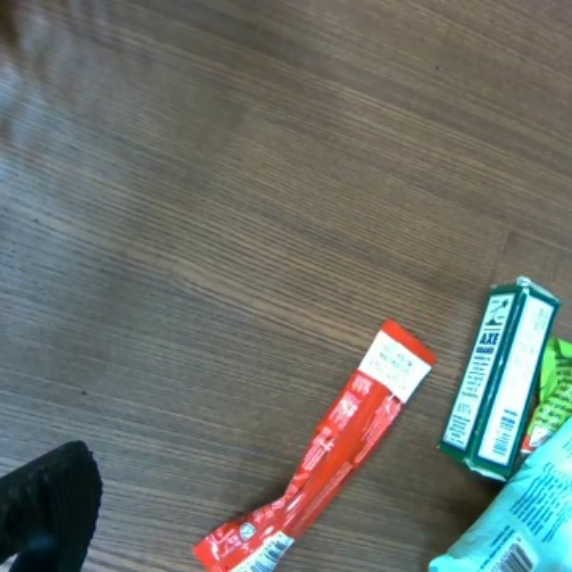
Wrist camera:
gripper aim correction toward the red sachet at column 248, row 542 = left: 4.9 cm, down: 13.7 cm
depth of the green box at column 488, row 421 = 24.9 cm
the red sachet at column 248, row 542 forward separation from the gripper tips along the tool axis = 9.0 cm
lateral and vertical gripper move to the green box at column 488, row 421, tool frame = right: 6.4 cm, down: 9.6 cm
